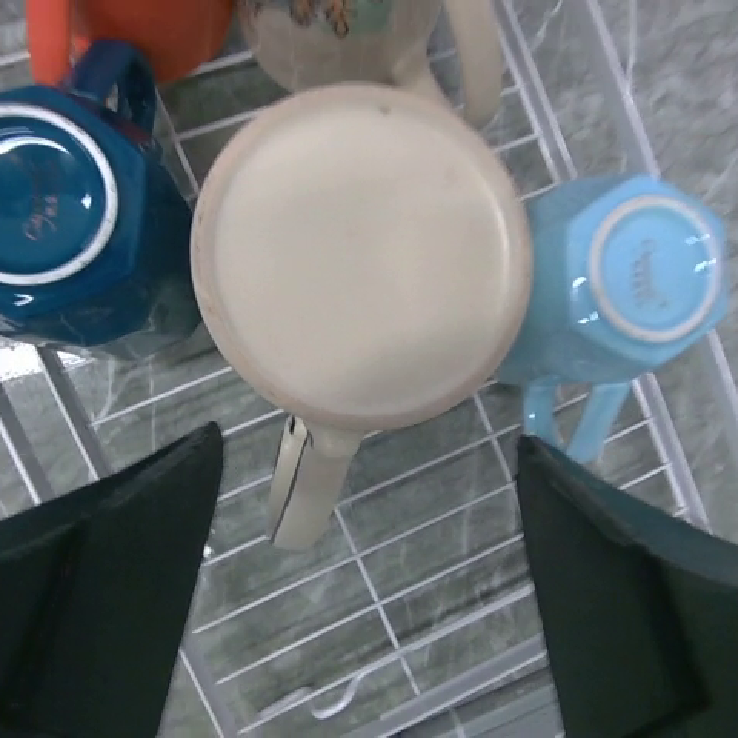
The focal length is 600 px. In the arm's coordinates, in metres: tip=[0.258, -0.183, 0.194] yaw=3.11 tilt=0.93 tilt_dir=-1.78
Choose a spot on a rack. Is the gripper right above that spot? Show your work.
Rack: at (383, 688)
Spot straight below the gripper: (353, 435)
Gap right in the picture ≈ 0.043 m
Gap up in the picture ≈ -0.156 m
Picture right, in the arm's axes = (cos(yaw), sin(yaw)) = (cos(3.11), sin(3.11)) = (-1.000, 0.032)
Picture up, in the arm's axes = (-sin(yaw), cos(yaw)) = (-0.032, -1.000)
Move = gap right × picture right + gap up × picture up = 0.043 × (-1.000, 0.032) + (-0.156) × (-0.032, -1.000) = (-0.038, 0.157) m
Goal = tip + move = (0.258, -0.183) + (-0.038, 0.157) = (0.220, -0.026) m
Length of the move = √((-0.038)² + 0.157²) = 0.162 m
Lined up (within 0.02 m)? 0.162 ≥ 0.02, so no
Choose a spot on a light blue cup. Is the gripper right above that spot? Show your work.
Light blue cup: at (629, 280)
Spot straight below the gripper: (353, 435)
Gap right in the picture ≈ 0.088 m
Gap up in the picture ≈ 0.049 m
Picture right, in the arm's axes = (cos(yaw), sin(yaw)) = (cos(3.11), sin(3.11)) = (-1.000, 0.032)
Picture up, in the arm's axes = (-sin(yaw), cos(yaw)) = (-0.032, -1.000)
Move = gap right × picture right + gap up × picture up = 0.088 × (-1.000, 0.032) + 0.049 × (-0.032, -1.000) = (-0.090, -0.046) m
Goal = tip + move = (0.258, -0.183) + (-0.090, -0.046) = (0.168, -0.229) m
Length of the move = √((-0.090)² + (-0.046)²) = 0.101 m
Lined up (within 0.02 m)? 0.101 ≥ 0.02, so no
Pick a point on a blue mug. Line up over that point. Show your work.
Blue mug: at (48, 216)
Spot straight below the gripper: (353, 435)
Gap right in the picture ≈ -0.081 m
Gap up in the picture ≈ 0.057 m
Picture right, in the arm's axes = (cos(yaw), sin(yaw)) = (cos(3.11), sin(3.11)) = (-1.000, 0.032)
Picture up, in the arm's axes = (-sin(yaw), cos(yaw)) = (-0.032, -1.000)
Move = gap right × picture right + gap up × picture up = -0.081 × (-1.000, 0.032) + 0.057 × (-0.032, -1.000) = (0.079, -0.060) m
Goal = tip + move = (0.258, -0.183) + (0.079, -0.060) = (0.337, -0.243) m
Length of the move = √(0.079² + (-0.060)²) = 0.099 m
Already lined up (within 0.02 m)? 0.099 ≥ 0.02, so no
